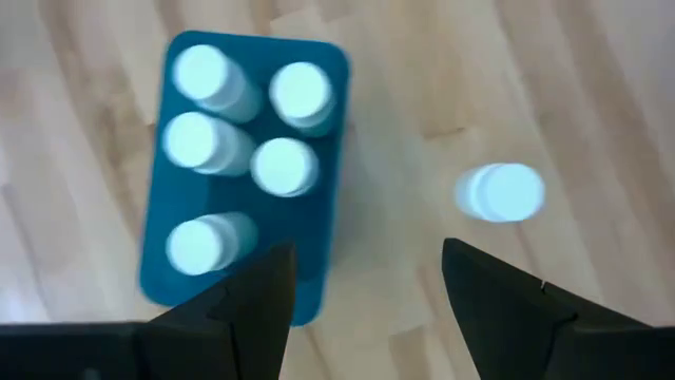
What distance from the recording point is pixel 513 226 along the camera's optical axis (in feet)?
0.944

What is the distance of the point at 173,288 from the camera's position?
0.239 m

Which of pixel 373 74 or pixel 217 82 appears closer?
pixel 217 82

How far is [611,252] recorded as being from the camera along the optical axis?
28.3 centimetres

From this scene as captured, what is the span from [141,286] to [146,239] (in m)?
0.032

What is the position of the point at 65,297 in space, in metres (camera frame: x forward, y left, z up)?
(0.306, 0.249, -0.093)

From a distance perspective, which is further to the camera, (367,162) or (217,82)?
(367,162)

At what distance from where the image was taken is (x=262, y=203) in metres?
0.299

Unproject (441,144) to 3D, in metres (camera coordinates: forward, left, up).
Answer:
(0.294, -0.087, 0.043)

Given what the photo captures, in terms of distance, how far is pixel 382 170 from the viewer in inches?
11.65

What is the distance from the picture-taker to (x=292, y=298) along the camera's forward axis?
0.097 m

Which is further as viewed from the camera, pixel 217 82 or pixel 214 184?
pixel 214 184

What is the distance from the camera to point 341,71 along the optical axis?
0.771ft

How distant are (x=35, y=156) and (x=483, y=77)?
0.412m

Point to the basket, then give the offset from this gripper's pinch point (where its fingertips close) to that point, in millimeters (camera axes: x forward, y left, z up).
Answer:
(224, 192), offset (192, 113, 21)

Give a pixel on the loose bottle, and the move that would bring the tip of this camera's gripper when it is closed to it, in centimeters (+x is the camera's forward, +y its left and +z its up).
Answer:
[501,194], offset (11.2, -9.5, 1.9)

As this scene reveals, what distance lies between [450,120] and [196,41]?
20.7cm

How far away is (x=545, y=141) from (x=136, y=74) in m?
0.369

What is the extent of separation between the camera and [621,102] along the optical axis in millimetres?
287
